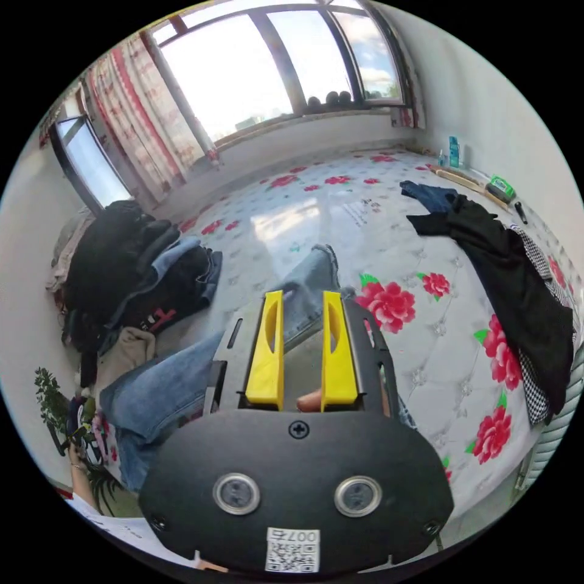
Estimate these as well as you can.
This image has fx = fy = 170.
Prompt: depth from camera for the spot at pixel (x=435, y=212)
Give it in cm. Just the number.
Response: 49.8

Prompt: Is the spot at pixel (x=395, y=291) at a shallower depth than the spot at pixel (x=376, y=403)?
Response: No

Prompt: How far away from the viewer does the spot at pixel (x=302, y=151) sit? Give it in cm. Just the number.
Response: 116.2

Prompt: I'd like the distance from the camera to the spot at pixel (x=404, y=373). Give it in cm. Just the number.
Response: 29.5

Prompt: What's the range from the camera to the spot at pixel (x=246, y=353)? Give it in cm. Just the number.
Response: 7.5

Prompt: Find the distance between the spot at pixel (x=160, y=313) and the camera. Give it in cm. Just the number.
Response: 51.0

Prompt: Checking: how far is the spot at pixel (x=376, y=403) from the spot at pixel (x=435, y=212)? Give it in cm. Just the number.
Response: 80.2

